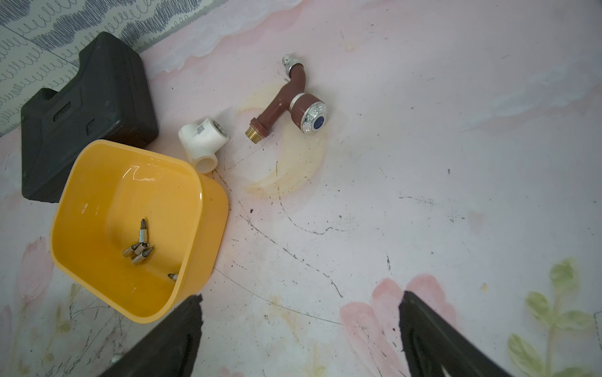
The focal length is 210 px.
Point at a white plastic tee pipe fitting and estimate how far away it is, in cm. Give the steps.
Location: (205, 138)
Edges: (185, 153), (228, 136)
Size in the image = √((228 − 185)² + (153 − 136)²) = 46 px
Physical size ≈ 5.9 cm
Depth = focal length × physical size ÷ size in the image = 210 × 5.9 ÷ 46 = 26.9 cm
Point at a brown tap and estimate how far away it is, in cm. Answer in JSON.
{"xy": [308, 109], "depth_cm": 22.8}
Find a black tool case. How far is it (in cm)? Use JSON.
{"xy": [101, 106], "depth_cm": 30.6}
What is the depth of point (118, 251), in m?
0.326
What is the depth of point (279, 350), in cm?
23.0
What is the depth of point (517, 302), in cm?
17.7
